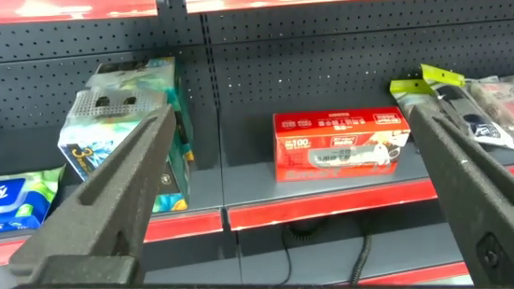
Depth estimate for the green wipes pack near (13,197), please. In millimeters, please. 563mm
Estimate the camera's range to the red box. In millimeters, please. 540mm
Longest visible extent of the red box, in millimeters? 235mm
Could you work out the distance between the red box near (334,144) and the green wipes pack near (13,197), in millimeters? 590mm
